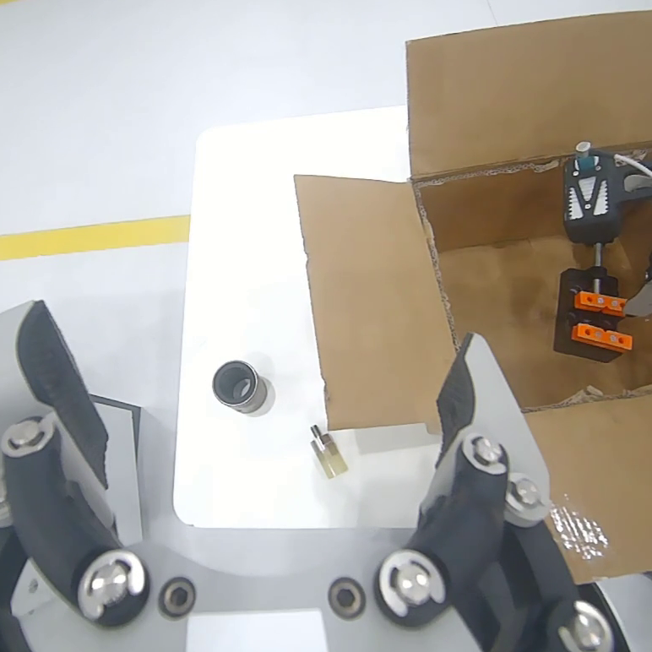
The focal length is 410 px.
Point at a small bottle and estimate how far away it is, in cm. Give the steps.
Position in the image: (324, 448)
Endpoints: (313, 425), (339, 475)
Span in pixels = sqrt((339 - 313)^2 + (475 - 425)^2) = 56 px
True span: about 6.3 cm
Distance from the camera = focal length * true span / span in pixels = 410 * 6.3 / 56 = 46.1 cm
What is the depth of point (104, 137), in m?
1.497
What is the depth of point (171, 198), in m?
1.368
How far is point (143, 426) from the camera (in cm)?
112.7
